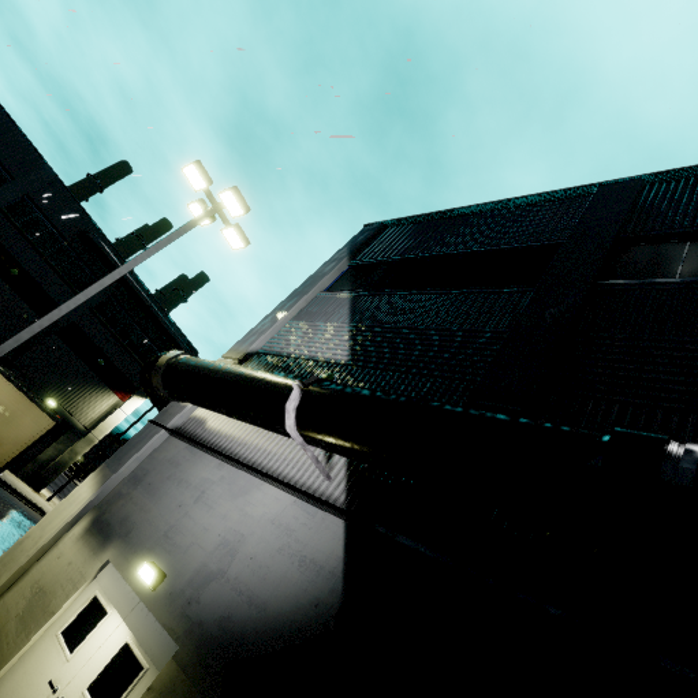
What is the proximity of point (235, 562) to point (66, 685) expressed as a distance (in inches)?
113

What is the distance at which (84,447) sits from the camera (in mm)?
32804

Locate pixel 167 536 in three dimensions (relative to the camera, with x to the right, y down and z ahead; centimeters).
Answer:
(-324, 334, 789)

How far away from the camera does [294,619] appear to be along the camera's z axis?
555 cm

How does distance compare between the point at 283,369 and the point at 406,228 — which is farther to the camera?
the point at 406,228

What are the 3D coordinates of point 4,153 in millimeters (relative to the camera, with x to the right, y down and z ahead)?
(-22071, -12528, 28741)

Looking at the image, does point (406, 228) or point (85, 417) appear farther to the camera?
point (85, 417)

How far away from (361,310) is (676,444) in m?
8.49

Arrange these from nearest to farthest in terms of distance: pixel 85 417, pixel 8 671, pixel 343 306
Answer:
1. pixel 8 671
2. pixel 343 306
3. pixel 85 417

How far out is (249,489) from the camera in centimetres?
789

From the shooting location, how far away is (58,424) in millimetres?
13452

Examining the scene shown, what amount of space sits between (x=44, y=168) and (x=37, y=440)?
82.6ft

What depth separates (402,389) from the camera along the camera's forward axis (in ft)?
26.8

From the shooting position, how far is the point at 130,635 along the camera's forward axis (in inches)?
261

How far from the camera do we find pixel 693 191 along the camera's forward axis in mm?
9019

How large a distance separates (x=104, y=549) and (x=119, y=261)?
99.5 feet

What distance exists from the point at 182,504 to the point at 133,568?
1256mm

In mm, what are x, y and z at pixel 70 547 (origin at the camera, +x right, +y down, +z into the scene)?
(-5594, 3981, 8945)

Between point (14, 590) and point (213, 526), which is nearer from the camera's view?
point (213, 526)

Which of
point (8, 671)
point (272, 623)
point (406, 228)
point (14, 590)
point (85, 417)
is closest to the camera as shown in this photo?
point (272, 623)

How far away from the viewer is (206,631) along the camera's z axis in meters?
5.99

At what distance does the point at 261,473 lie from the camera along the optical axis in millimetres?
7674

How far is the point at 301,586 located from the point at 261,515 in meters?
1.65
